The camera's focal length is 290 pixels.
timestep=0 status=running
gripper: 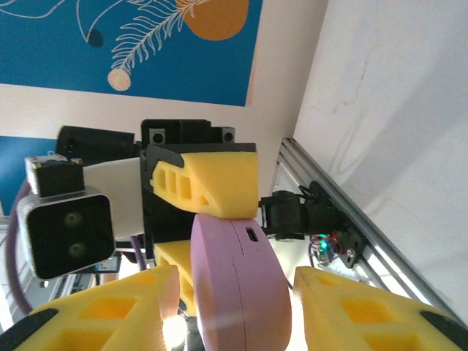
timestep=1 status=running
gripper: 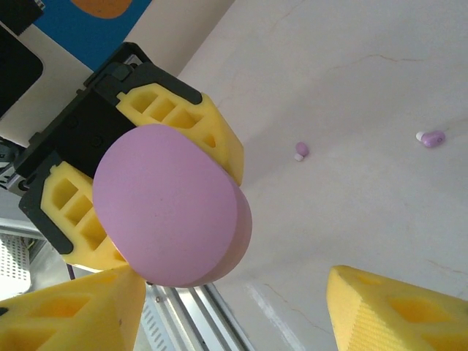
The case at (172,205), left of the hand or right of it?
left

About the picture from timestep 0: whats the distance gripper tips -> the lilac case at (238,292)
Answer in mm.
about 8mm

